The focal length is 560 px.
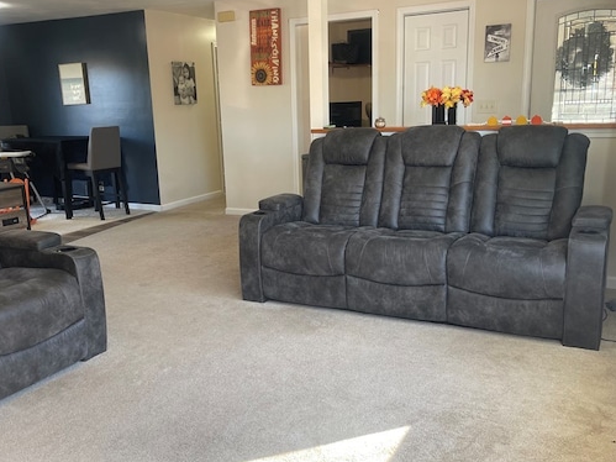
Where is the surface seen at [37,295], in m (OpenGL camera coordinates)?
(-1.22, -0.29, -2.48)

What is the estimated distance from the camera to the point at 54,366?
258cm

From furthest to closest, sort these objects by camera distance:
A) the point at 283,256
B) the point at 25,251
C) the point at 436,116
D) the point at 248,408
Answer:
the point at 436,116 → the point at 283,256 → the point at 25,251 → the point at 248,408

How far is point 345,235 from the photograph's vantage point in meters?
3.41

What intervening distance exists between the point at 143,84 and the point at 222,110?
1.11 meters

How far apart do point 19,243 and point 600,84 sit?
4621 mm

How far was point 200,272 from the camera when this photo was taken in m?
4.34

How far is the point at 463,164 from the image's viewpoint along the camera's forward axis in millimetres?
3555

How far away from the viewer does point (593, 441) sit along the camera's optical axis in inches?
81.7

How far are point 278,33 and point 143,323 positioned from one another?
152 inches

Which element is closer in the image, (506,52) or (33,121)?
(506,52)

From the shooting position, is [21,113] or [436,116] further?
[21,113]

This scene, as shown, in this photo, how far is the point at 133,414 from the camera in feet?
7.53

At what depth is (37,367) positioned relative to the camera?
2.49 m

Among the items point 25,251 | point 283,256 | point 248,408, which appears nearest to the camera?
point 248,408

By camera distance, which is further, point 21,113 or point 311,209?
point 21,113

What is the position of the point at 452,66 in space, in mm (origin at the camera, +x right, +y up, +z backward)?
(1358, 1553, -5309)

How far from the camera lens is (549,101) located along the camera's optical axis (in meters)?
5.02

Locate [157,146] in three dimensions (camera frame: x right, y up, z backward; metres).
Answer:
(-1.88, 1.06, -6.90)

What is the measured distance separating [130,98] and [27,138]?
4.68 feet

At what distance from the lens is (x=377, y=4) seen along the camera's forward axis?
18.0 ft

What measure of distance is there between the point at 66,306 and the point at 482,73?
4170mm

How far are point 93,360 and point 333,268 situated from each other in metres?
1.42
